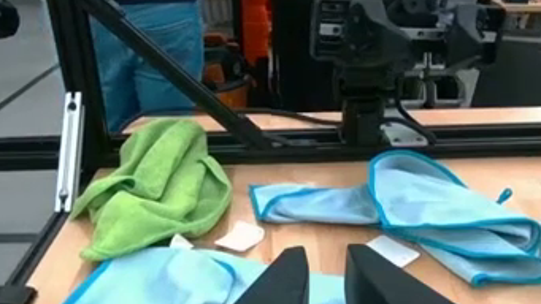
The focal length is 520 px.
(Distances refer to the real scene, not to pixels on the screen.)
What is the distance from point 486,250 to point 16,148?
610 millimetres

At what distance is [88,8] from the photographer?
0.60 m

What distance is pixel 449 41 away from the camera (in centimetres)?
46.2

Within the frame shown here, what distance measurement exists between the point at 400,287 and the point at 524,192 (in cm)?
58.2

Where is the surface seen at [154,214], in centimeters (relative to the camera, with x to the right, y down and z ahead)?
(-11.3, 6.2, 49.9)

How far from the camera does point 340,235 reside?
1.733ft

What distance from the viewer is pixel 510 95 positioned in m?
2.04

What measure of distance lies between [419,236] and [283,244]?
0.443 feet

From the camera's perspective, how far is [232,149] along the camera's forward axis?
0.69 meters

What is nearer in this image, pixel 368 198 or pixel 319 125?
pixel 368 198

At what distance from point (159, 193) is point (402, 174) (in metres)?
0.27

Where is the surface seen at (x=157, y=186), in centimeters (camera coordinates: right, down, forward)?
(-12.4, 3.8, 56.7)

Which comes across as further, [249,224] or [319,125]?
[319,125]

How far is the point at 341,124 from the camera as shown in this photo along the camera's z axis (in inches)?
27.55

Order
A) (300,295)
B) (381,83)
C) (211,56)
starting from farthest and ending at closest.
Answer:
(211,56), (381,83), (300,295)

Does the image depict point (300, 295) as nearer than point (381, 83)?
Yes

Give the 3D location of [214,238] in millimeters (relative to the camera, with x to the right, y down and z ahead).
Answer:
(-57, 90, 528)

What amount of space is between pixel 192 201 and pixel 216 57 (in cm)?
190.4

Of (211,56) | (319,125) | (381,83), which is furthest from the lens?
(211,56)

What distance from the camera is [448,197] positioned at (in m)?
0.53

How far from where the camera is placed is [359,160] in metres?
0.68

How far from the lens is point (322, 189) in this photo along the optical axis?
578 mm

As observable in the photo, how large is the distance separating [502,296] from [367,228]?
0.482ft
